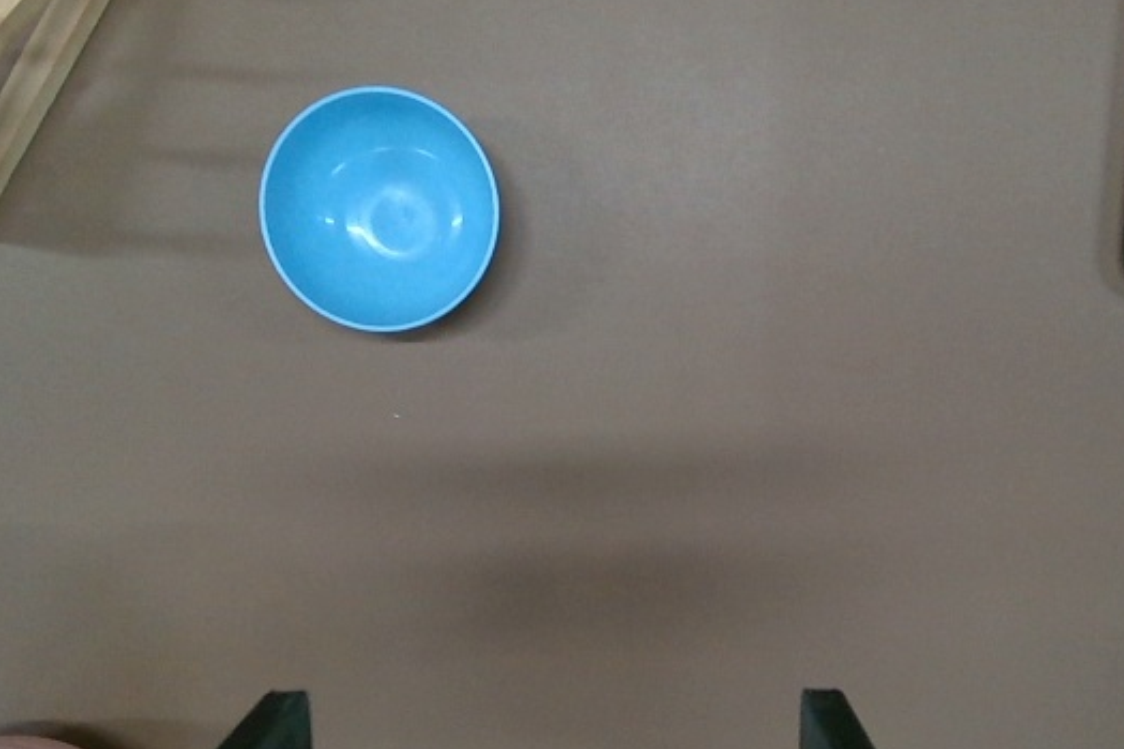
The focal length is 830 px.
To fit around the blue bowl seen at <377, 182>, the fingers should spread 13.3 centimetres.
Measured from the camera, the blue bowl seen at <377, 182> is 49.7 centimetres away.
